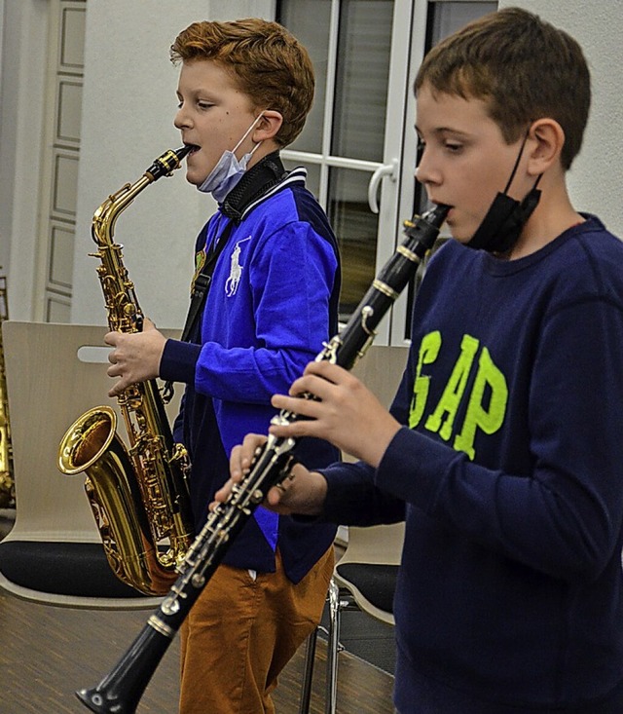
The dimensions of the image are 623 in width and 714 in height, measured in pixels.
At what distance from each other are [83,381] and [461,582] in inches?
69.6

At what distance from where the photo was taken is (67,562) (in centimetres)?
262

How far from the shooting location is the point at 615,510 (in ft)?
3.98

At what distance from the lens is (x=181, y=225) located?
16.5 ft

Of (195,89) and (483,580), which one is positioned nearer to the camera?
(483,580)

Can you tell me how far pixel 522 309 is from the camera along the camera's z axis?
126 centimetres

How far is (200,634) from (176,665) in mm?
1546

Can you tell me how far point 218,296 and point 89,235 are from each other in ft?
12.5

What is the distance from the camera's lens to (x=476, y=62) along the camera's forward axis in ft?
4.14

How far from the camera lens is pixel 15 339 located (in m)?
2.88

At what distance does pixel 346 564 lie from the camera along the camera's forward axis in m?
2.76

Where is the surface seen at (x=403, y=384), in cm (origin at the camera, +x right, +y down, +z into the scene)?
(11, 3, 151)

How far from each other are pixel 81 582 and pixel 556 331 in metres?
1.60

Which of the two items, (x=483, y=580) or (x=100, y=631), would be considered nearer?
(x=483, y=580)

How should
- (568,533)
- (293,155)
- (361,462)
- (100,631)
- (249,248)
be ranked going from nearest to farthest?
1. (568,533)
2. (361,462)
3. (249,248)
4. (100,631)
5. (293,155)

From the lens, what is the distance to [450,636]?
131cm

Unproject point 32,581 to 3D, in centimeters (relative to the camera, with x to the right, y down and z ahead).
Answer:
(-56, 45, 258)

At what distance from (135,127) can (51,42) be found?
1.45m

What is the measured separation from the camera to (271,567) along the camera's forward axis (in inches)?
76.1

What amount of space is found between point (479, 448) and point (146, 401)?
1225 millimetres

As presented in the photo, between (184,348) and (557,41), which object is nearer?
(557,41)

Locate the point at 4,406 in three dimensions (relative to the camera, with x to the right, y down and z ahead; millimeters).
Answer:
(-1159, 187, 4855)

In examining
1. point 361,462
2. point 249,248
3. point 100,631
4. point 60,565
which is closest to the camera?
point 361,462
